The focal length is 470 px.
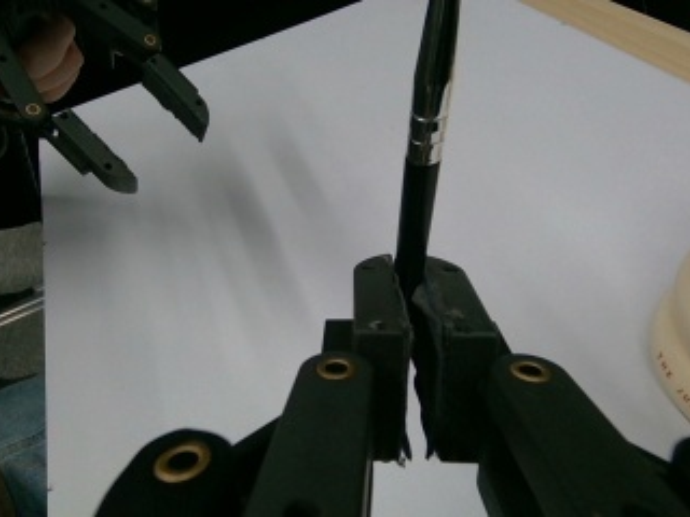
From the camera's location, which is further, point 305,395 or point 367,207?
point 367,207

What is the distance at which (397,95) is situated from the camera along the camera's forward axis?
1.362 feet

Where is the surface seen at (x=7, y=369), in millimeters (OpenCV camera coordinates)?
(-811, 268, 1142)

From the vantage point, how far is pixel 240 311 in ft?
0.980

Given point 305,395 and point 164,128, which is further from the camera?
point 164,128

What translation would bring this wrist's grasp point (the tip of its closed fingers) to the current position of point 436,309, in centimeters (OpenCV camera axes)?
(0.5, 0.3, -2.8)

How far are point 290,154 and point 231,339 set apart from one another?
17.3 centimetres

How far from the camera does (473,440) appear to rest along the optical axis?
0.077 meters

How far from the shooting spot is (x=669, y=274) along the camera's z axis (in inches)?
10.00

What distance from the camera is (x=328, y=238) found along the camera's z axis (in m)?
0.324

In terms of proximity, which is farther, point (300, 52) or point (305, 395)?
point (300, 52)

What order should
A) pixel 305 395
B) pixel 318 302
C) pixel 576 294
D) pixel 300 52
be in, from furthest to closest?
pixel 300 52 > pixel 318 302 > pixel 576 294 > pixel 305 395

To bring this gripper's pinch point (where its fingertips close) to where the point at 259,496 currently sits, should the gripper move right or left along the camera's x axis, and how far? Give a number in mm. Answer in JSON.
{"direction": "left", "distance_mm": 21}

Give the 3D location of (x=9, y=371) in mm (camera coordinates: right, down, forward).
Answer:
(-802, 272, 1136)

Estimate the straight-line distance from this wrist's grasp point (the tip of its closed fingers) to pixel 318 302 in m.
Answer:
0.183

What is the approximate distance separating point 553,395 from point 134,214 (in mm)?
379

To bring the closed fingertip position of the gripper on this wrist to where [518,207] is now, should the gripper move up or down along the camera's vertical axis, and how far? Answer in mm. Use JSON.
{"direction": "up", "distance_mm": 40}

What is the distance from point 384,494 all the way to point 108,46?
252mm

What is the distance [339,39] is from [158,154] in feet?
0.737

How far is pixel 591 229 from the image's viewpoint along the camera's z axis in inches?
11.19

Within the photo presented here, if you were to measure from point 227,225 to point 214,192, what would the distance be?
1.68 inches

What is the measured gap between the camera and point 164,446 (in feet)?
0.194

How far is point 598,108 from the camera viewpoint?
0.353 metres

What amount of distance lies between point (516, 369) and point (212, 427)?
8.67 inches

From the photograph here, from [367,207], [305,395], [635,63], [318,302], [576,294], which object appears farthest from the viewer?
[635,63]

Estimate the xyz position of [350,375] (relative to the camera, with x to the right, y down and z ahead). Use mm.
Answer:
(1, 18, 70)

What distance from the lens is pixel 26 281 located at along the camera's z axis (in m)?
1.322
